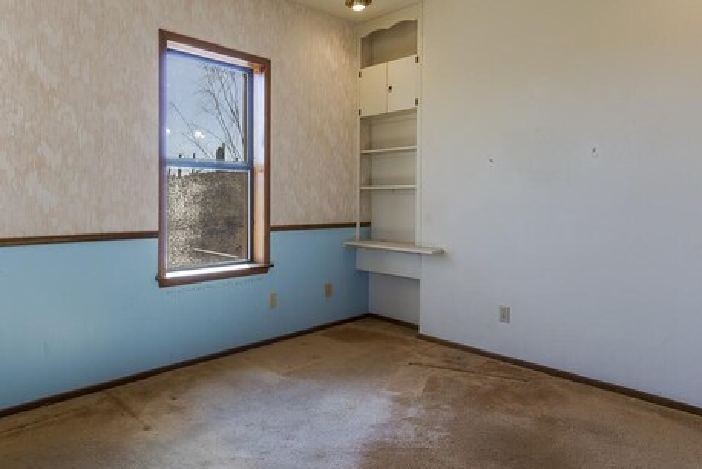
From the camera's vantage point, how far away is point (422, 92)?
389cm

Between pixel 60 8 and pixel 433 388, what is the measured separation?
314cm

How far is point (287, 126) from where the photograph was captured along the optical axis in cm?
380

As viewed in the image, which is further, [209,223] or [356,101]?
[356,101]

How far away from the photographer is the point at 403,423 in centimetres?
253

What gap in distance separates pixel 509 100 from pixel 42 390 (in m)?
3.49

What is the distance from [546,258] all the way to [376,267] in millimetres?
1508

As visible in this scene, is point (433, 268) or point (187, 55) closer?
point (187, 55)

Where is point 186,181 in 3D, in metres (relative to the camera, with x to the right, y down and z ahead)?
(-1.19, -0.38, 3.29)

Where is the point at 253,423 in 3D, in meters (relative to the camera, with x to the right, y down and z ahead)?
(-0.51, 0.98, 2.48)

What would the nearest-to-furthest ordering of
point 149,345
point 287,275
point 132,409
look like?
point 132,409, point 149,345, point 287,275

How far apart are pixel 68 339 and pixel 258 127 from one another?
1988 millimetres

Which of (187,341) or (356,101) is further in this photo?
(356,101)

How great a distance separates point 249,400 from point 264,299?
108cm

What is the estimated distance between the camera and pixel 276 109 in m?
3.72

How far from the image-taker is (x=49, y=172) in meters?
2.53

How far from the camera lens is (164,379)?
3001 mm

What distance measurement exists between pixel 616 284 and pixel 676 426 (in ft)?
2.62

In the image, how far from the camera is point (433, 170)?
3.88 metres

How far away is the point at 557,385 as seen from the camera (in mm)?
3130

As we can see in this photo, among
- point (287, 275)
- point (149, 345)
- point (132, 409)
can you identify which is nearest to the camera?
point (132, 409)

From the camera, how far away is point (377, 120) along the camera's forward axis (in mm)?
4501

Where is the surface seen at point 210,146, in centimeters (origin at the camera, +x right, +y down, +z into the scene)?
(-105, -66, 342)
